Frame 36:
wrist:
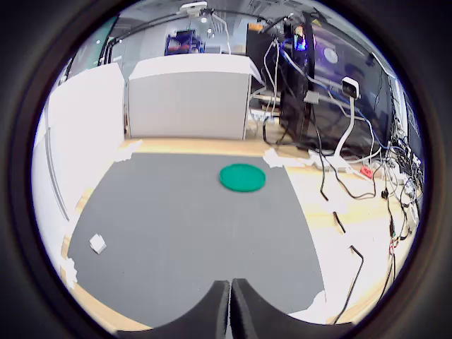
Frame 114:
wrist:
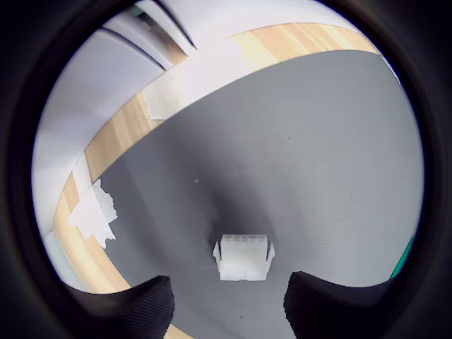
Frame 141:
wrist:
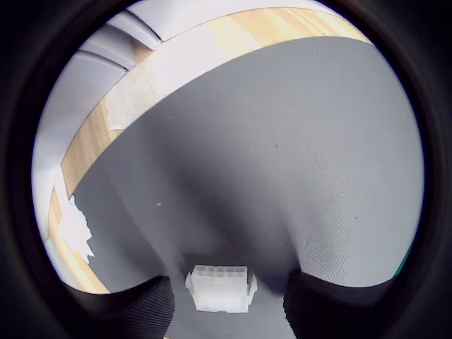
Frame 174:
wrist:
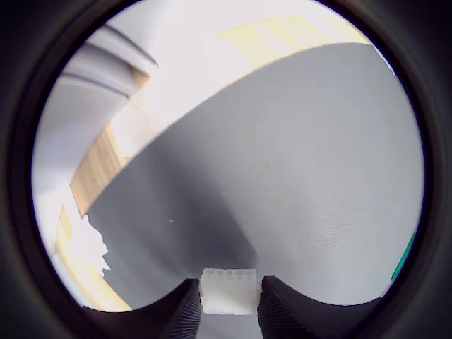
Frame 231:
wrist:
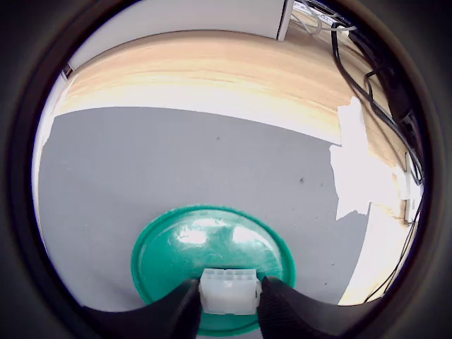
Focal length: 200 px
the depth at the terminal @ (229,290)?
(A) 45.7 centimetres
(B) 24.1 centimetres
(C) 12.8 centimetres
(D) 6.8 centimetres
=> D
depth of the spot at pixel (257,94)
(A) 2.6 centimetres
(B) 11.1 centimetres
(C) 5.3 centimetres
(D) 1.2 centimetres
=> B
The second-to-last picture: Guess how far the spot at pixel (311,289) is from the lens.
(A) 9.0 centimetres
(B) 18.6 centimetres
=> A
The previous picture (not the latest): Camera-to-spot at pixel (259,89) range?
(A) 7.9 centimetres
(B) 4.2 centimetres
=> A
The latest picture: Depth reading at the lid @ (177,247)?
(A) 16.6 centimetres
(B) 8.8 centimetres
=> B
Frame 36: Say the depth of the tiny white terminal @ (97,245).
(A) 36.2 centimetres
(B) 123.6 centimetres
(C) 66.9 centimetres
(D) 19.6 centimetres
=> D
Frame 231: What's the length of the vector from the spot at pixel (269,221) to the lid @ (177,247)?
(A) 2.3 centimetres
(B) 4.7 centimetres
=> B
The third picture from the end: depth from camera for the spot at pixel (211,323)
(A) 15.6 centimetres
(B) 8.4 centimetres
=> B
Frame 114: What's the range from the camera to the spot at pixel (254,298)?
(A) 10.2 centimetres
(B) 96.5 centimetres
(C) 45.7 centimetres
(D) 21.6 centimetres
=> A
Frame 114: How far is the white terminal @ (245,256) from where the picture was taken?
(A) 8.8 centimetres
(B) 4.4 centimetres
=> A
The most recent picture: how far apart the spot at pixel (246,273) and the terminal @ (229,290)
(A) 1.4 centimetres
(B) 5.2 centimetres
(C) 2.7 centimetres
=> A
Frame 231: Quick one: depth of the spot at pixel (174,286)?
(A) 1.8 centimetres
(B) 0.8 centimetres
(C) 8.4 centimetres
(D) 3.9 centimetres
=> C
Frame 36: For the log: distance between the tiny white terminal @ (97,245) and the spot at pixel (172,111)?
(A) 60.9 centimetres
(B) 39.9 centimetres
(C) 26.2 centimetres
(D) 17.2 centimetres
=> B
